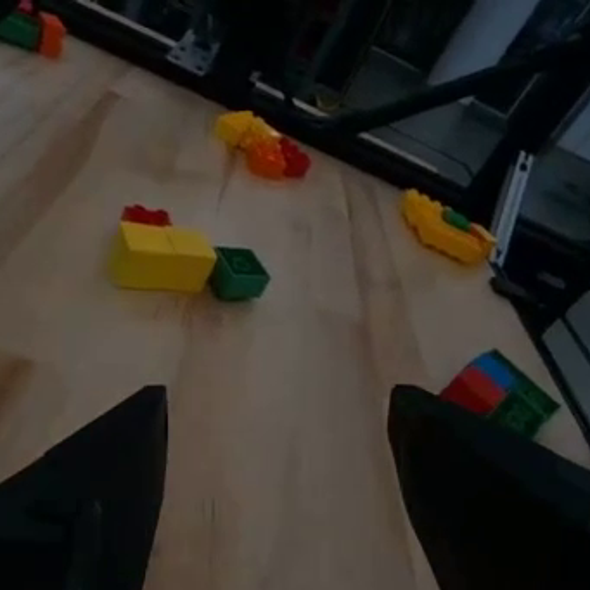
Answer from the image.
1. From the viewpoint of someone looking back toward the camera, is the green block @ (241,277) right of the small blue block @ (488,364)?
Yes.
2. Suppose the frame gets spun around a half turn. Would the green block @ (241,277) then be to the right or left of the small blue block @ (488,364)?
Right.
